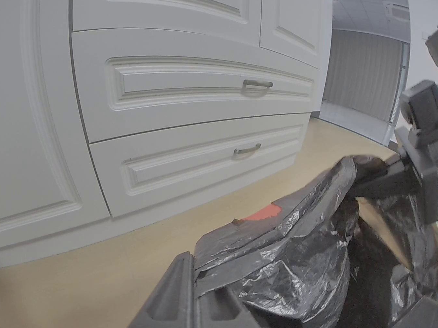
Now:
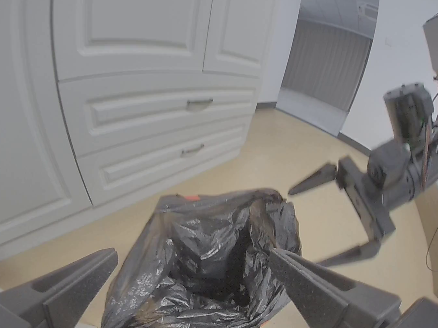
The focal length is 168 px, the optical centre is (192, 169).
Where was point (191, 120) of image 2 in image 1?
[247, 109]
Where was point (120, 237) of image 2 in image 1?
[145, 263]
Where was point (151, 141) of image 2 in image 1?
[196, 131]
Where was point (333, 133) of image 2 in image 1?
[383, 143]
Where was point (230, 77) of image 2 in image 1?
[289, 60]
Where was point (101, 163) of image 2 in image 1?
[125, 156]
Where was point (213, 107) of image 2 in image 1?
[271, 95]
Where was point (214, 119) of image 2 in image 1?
[272, 112]
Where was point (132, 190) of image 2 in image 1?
[166, 200]
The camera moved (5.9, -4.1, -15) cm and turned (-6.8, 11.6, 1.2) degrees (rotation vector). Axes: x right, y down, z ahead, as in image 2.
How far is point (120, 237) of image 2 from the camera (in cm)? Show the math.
Match in image 1: (145, 263)
Lens distortion: too large to triangulate
Estimated depth ≈ 49.3 cm
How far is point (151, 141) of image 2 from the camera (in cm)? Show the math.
Match in image 1: (196, 131)
Lens distortion: small
Corrected for the turn = (196, 131) rotated by (6.8, -11.6, -1.2) degrees = (160, 109)
Parallax in y = 109 - 141 = -32 px
Pixels from centre = 109 - 169 = -60 px
Depth = (focal length × move down - pixels from centre × move ahead) / parallax = (168 × (-4.1) - (-60) × (-15)) / (-32) = (-688.8 - 900) / (-32) = -1588.8 / (-32) = 49.6 cm
